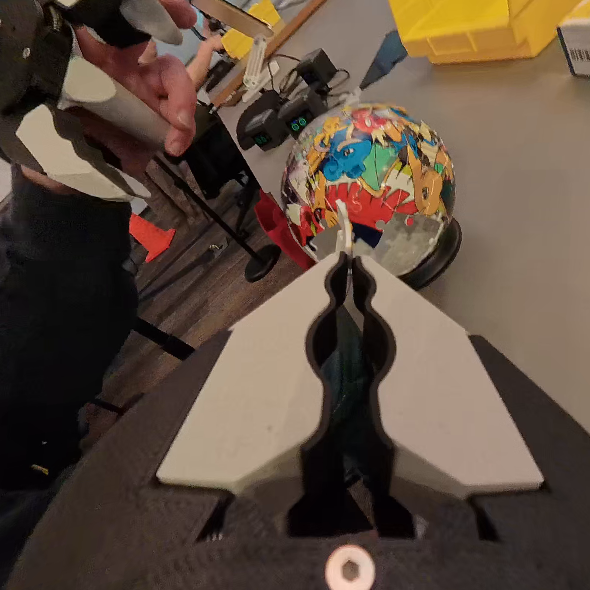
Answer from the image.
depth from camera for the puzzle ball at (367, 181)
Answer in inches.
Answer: Around 9.3 in.
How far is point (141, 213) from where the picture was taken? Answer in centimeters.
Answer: Roughly 447.7 cm from the viewpoint.
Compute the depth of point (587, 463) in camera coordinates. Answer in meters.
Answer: The camera is 0.061 m from point (587, 463).
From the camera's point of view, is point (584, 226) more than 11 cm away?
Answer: Yep
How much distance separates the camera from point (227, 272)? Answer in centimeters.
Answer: Maybe 256.2 cm.
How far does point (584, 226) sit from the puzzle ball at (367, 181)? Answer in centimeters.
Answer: They're about 14.3 cm apart.
